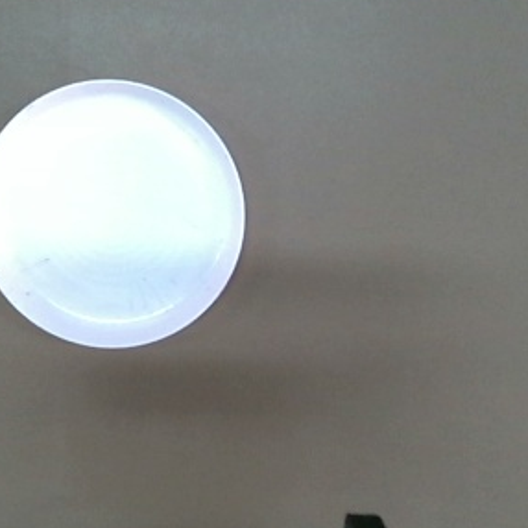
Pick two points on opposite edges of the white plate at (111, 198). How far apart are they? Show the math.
Physical size ≈ 18.5 cm
Edge pixels: (108, 80), (108, 346)
Size in the image = 346 - 80 = 266 px
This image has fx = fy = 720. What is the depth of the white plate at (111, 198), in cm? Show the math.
Depth = focal length * physical size / size in the image = 720 * 18.5 / 266 = 50.1 cm
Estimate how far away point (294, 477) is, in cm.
54.4
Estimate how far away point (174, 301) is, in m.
0.514
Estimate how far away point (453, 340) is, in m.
0.522
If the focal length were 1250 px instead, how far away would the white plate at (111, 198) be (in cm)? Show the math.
Depth = focal length * physical size / size in the image = 1250 * 18.5 / 266 = 86.9 cm
